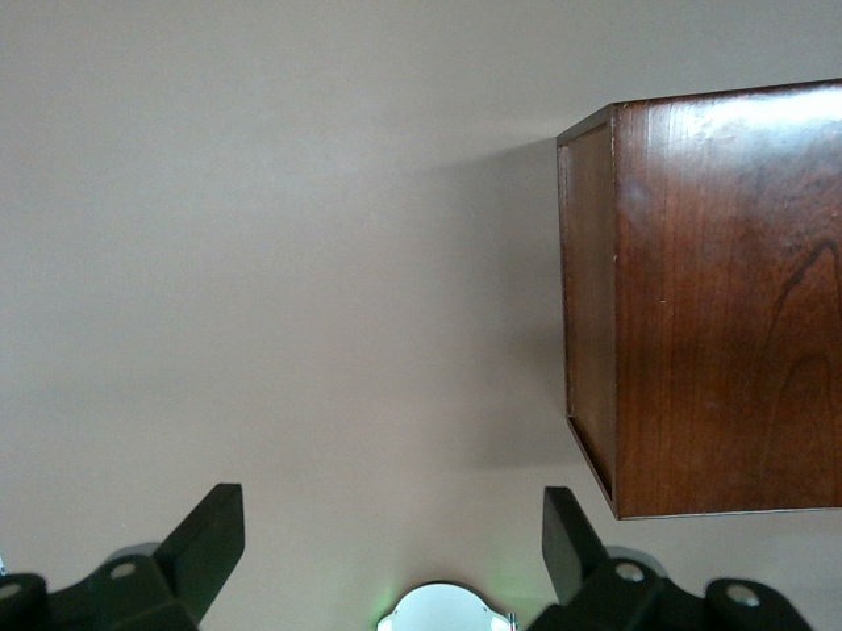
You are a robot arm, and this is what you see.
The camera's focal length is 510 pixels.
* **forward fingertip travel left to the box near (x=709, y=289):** 24 centimetres
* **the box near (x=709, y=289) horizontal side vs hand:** right
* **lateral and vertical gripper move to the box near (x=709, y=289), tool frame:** right by 23 centimetres / up by 7 centimetres
